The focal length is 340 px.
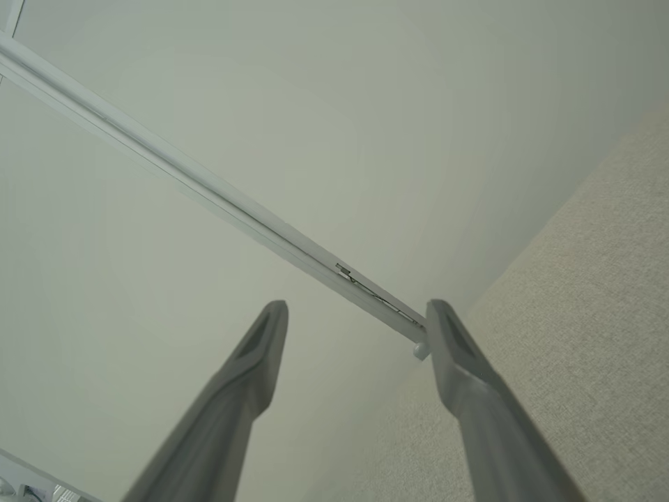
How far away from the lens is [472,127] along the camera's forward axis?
2.103 feet

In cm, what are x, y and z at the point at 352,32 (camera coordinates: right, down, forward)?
(3.3, -38.1, 62.7)

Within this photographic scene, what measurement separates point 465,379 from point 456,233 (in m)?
0.656

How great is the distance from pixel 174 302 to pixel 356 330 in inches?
16.41

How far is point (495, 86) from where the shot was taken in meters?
0.620

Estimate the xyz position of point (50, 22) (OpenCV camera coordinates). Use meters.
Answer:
(-0.534, -0.429, 0.677)

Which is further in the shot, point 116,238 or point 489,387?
point 116,238

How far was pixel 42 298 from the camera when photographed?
2.635 feet

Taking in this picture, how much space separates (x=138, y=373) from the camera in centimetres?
83.9

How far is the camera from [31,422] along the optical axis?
2.940ft

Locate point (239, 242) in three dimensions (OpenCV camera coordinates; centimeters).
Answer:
(-20.2, -1.6, 74.7)

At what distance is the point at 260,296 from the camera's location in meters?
0.768

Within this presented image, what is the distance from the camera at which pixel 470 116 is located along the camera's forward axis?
636 millimetres

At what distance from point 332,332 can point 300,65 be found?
0.538 m

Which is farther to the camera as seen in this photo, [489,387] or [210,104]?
[210,104]

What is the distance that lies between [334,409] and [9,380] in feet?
2.754

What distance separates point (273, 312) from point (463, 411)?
56mm

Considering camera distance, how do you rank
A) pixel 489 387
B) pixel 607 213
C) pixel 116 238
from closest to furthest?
1. pixel 489 387
2. pixel 607 213
3. pixel 116 238

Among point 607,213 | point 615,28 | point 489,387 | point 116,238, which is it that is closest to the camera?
point 489,387

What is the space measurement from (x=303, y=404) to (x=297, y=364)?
113 mm

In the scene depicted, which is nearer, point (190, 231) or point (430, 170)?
point (430, 170)

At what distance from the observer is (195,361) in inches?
32.31

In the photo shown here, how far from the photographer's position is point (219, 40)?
655mm
